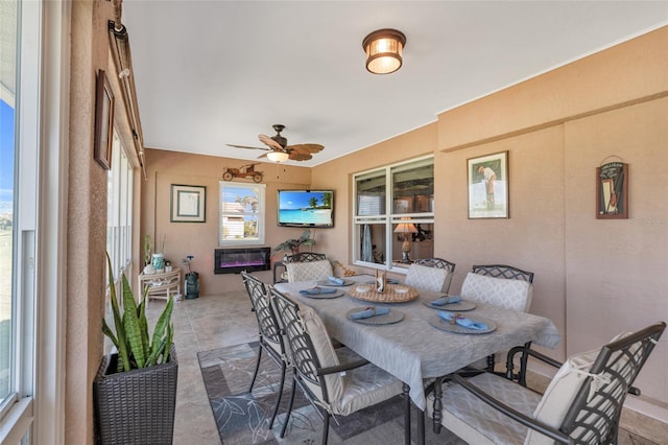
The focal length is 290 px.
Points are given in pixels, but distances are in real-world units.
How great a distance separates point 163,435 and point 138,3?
2.31 m

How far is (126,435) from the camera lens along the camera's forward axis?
1229mm

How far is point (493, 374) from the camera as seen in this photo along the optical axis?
1.73 meters

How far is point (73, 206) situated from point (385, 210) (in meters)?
4.15

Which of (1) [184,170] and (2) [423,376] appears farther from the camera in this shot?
(1) [184,170]

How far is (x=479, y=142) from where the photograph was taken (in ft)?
10.2

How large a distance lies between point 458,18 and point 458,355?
197 centimetres

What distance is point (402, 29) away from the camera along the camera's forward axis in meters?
1.95

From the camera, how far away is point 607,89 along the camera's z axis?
218 centimetres

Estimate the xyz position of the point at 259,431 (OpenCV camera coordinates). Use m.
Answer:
(-0.49, 1.36, 1.91)

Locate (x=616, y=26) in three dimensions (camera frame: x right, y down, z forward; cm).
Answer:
(187, -130, 195)

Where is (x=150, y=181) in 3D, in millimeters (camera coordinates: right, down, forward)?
(-3163, -712, 5082)

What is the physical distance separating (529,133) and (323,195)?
3698mm

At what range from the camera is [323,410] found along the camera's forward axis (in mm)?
1616

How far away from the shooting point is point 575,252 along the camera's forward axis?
243 cm

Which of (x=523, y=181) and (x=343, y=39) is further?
(x=523, y=181)

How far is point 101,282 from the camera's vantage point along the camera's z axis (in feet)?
4.39

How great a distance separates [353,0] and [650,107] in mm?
2209

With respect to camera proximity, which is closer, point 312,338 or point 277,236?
point 312,338

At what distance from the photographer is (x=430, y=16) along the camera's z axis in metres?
1.82

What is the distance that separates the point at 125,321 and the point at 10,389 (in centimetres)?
42

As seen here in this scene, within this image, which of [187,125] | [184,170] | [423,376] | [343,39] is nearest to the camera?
[423,376]

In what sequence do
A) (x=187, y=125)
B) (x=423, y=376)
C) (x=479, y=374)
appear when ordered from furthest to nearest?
(x=187, y=125) > (x=479, y=374) > (x=423, y=376)
